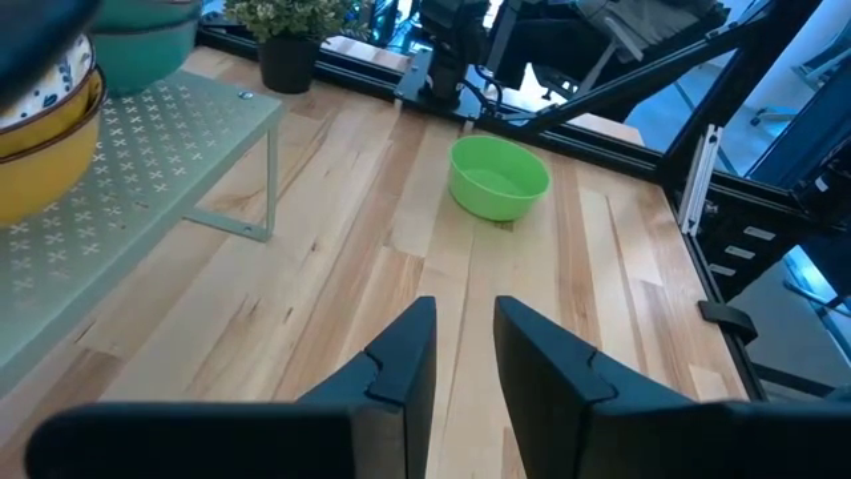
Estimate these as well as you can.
What horizontal-and-vertical displacement aligns the gripper with the yellow-patterned bowl at 33,131 in cm?
=> Left 14.0 centimetres and up 4.2 centimetres
What's the distance from my viewpoint to the yellow-patterned bowl at 33,131 in cm?
=> 14.0 centimetres
